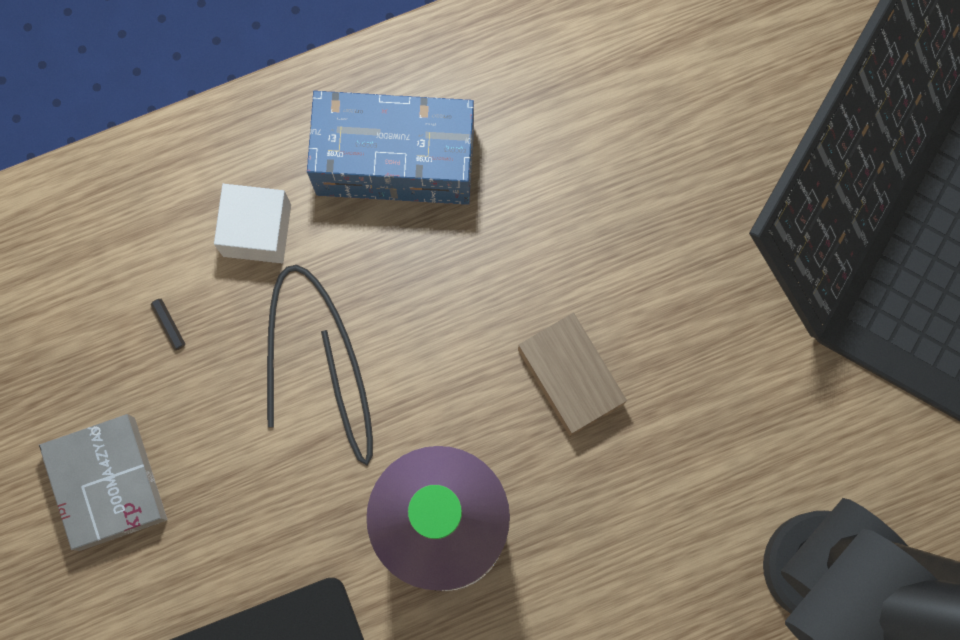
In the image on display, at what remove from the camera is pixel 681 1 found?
130.5 cm

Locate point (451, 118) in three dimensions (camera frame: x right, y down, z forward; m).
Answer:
(-0.021, -0.148, 1.213)

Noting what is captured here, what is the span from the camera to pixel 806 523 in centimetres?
120.3

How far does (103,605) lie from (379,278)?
1.053ft

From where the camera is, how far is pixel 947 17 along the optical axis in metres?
1.206

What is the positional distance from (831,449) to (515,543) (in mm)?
250

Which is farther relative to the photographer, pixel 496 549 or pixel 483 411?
pixel 483 411

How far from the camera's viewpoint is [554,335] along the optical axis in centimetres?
123.2

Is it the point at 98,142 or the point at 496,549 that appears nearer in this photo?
the point at 496,549

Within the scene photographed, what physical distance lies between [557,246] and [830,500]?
0.928 feet

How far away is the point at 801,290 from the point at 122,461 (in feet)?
1.680

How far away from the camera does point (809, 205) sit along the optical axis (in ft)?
3.718

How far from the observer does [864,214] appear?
1.223 meters

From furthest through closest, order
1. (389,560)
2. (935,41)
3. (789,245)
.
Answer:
(935,41), (789,245), (389,560)

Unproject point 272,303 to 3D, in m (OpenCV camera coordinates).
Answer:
(-0.159, -0.013, 1.260)

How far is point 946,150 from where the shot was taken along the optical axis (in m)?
1.272

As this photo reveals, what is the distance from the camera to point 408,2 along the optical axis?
7.441ft
